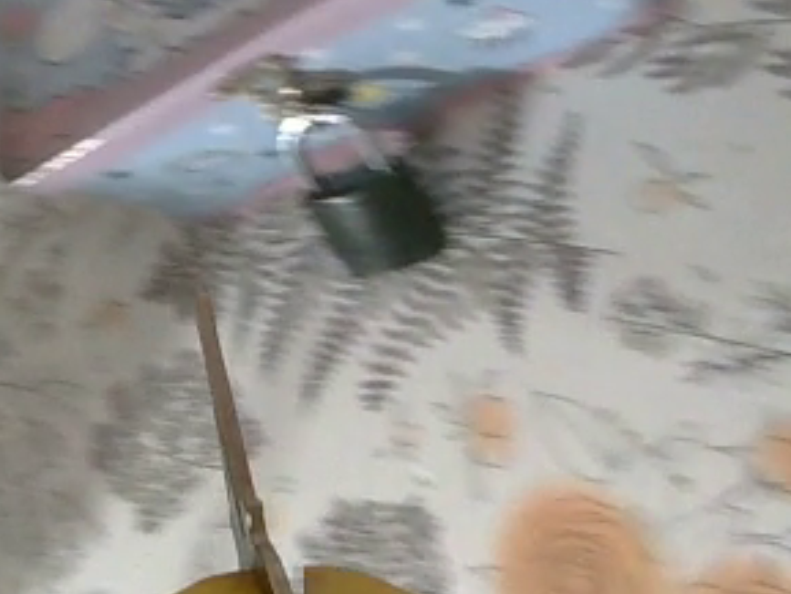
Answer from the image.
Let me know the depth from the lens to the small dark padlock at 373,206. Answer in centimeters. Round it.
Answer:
27
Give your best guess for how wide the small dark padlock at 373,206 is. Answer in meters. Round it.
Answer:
0.03
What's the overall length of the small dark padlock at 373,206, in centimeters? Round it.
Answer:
5
